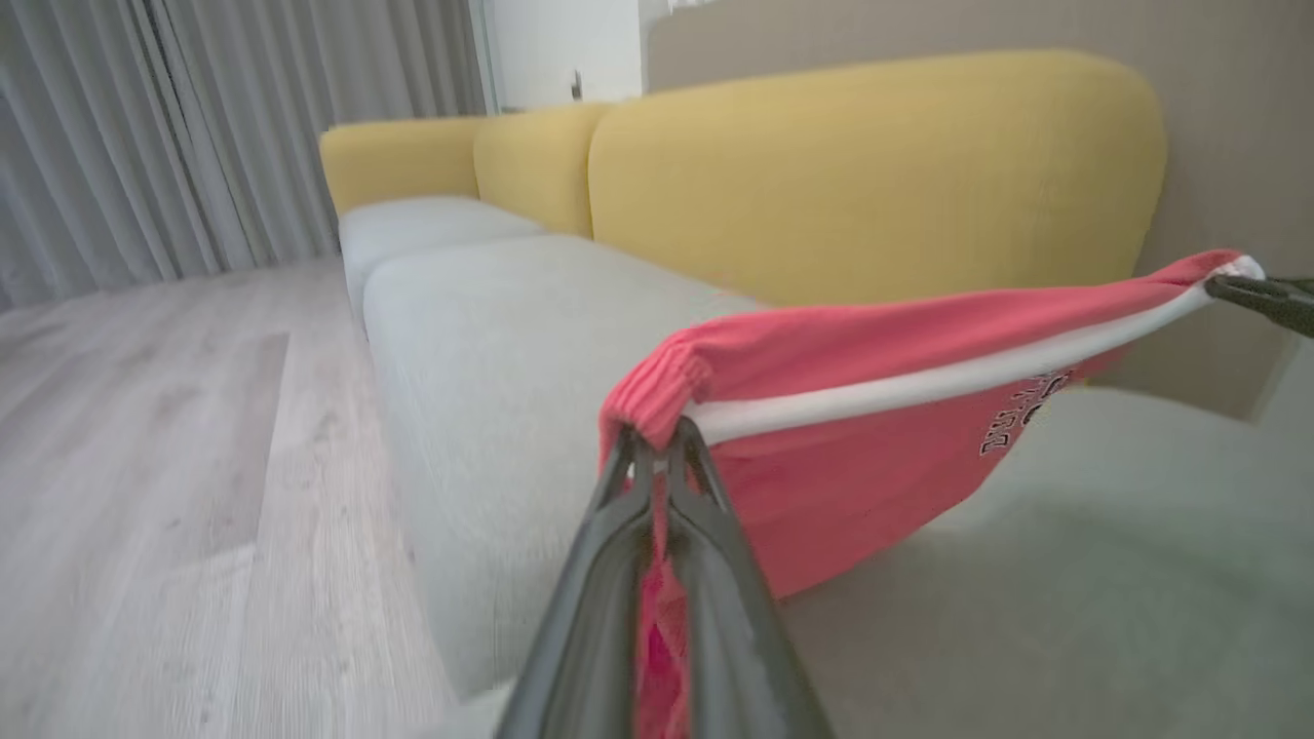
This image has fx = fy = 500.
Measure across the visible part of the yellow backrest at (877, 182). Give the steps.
True span ≈ 111.9 cm
Edge pixels: (591, 207), (1164, 157)
Span in pixels = √((1164 − 591)² + (207 − 157)²) = 575 px
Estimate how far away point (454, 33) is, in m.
2.766
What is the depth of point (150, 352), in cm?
162.3
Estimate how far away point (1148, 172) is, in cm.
55.8
